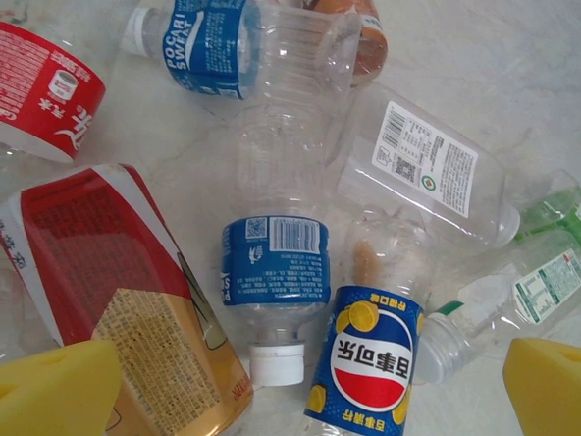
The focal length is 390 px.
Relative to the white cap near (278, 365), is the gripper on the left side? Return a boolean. False
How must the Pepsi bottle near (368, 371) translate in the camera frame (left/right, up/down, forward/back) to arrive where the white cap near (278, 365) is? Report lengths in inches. Left 1.9 inches / up 0.2 inches / back 0.1 inches.
